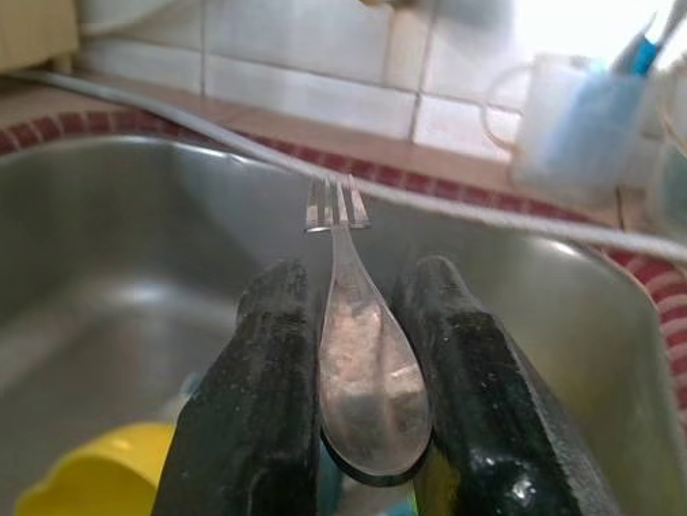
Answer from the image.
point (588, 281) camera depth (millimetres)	310
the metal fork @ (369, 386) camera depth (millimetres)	76
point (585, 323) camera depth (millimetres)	313
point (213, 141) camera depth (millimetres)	389
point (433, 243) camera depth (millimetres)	348
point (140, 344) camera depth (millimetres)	412
